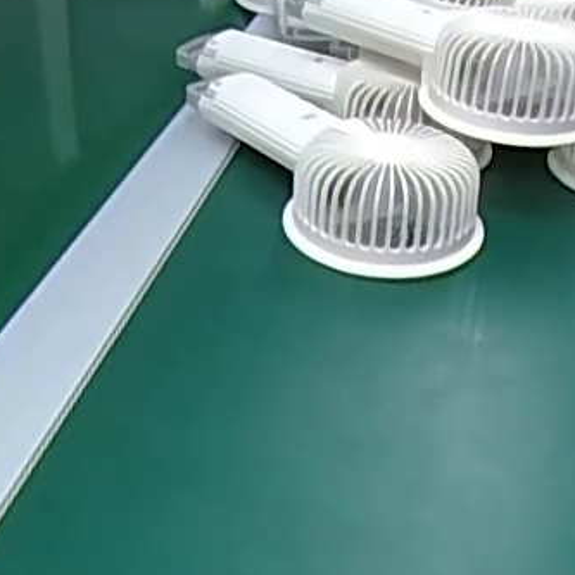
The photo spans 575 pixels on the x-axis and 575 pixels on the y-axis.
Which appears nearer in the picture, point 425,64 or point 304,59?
point 425,64

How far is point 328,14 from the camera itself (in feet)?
1.715

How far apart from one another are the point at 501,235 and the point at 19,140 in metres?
0.999

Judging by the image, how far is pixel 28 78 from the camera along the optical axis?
1.310 meters

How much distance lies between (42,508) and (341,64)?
0.288 meters

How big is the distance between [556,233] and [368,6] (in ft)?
0.500

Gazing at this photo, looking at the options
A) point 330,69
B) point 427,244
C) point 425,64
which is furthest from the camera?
point 330,69

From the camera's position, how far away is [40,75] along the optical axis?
132.0 cm

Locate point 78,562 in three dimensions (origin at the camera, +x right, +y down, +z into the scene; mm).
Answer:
(-113, 149, 557)

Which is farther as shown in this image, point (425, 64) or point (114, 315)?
point (114, 315)

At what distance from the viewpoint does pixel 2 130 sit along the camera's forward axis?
1328 mm

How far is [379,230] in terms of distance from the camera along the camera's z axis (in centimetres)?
42.2

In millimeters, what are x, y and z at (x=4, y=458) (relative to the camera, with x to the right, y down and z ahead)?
(-154, 93, 564)

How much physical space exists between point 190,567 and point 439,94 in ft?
0.954

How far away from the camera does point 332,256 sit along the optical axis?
0.430 metres

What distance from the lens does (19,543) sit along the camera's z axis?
21.85 inches

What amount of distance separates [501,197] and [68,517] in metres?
0.289

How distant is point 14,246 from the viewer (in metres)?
1.395

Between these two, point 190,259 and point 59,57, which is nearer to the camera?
point 190,259

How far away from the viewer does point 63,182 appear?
1395mm

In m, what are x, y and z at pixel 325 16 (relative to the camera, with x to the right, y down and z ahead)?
(0.020, -0.141, 0.522)

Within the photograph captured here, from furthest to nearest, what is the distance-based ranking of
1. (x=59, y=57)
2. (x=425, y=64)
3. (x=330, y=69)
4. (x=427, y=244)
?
1. (x=59, y=57)
2. (x=330, y=69)
3. (x=425, y=64)
4. (x=427, y=244)

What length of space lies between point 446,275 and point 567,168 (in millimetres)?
117
